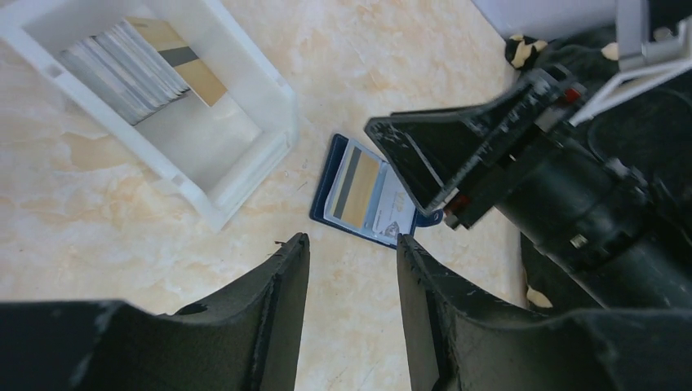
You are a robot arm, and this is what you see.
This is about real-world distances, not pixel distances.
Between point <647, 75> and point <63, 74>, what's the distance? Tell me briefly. Straight-line distance, point <647, 75> to point <63, 74>: 11.7 inches.
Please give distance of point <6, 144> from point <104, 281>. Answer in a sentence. Point <6, 144> and point <104, 281> sit about 4.6 inches from each other.
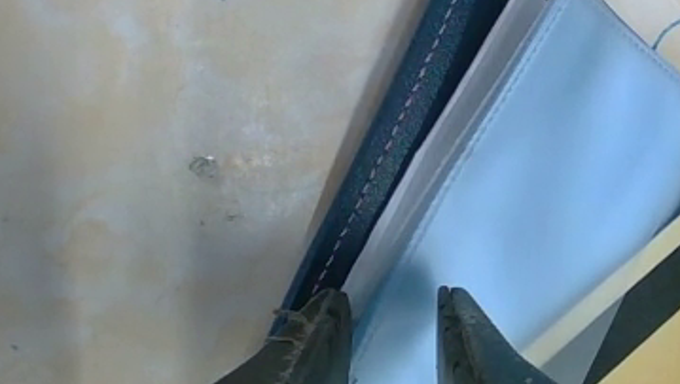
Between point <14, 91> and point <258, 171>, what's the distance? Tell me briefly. Straight-line distance, point <14, 91> to point <258, 171>: 1.5 inches.
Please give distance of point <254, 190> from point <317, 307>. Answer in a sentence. Point <254, 190> and point <317, 307> sit about 0.8 inches from each other.
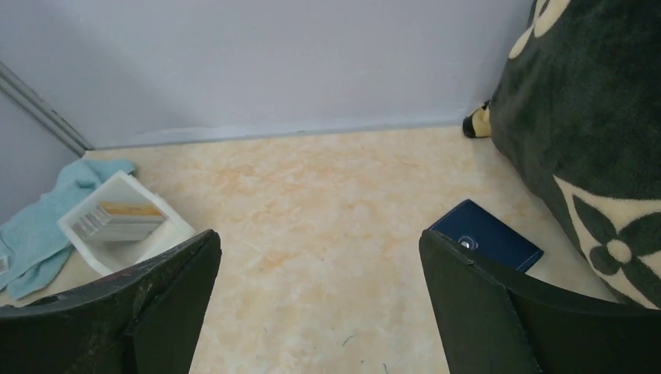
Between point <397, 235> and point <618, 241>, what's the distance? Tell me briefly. Straight-line distance, point <397, 235> to point <618, 241>: 9.1 inches.
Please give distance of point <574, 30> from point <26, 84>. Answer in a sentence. Point <574, 30> and point <26, 84> sit about 36.6 inches from each other.
